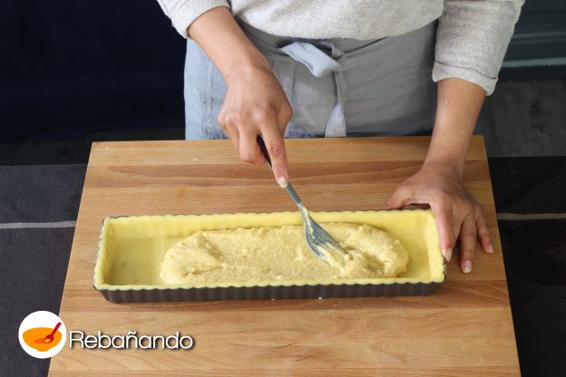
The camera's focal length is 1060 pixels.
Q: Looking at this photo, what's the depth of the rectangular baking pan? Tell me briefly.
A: 113.9 centimetres, roughly.
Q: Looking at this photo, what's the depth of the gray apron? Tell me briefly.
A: 123.5 centimetres, roughly.
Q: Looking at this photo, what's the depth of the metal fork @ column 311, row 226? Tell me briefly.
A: 112.4 centimetres, roughly.
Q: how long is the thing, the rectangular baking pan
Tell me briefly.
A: 36.0 centimetres or so.
